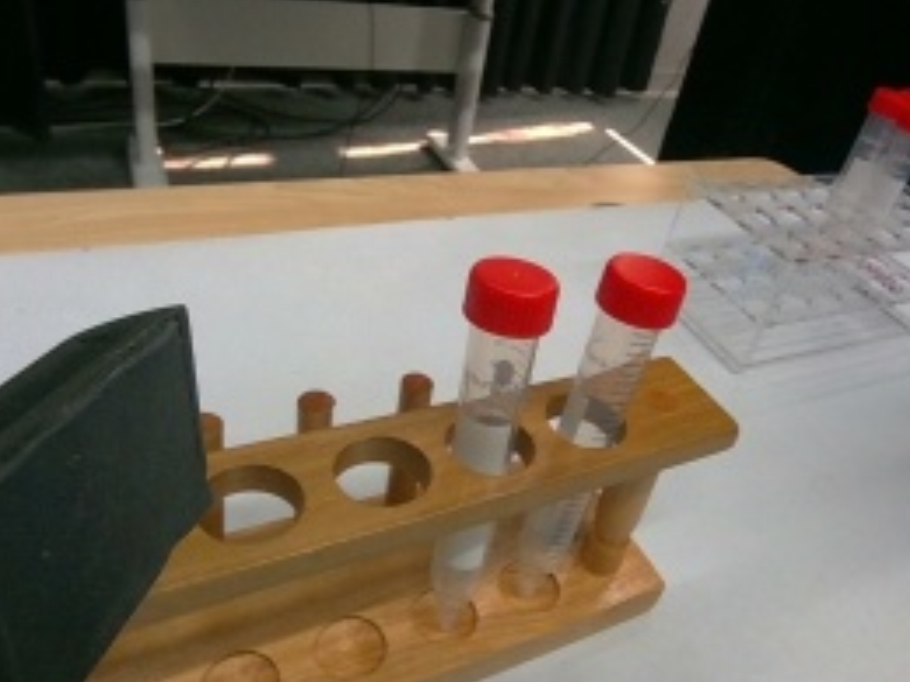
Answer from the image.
- How wide must the gripper open to fit around the red cap at column 512, row 285?
(A) 2 centimeters
(B) 4 centimeters
- A
- What distance is there between the red cap at column 512, row 285 and the plastic tube at column 642, row 285?
(A) 3 centimeters
(B) 6 centimeters
- A
- Could you estimate how far the plastic tube at column 642, row 285 is from the camera?
(A) 18 centimeters
(B) 52 centimeters
(C) 37 centimeters
(D) 26 centimeters
- A
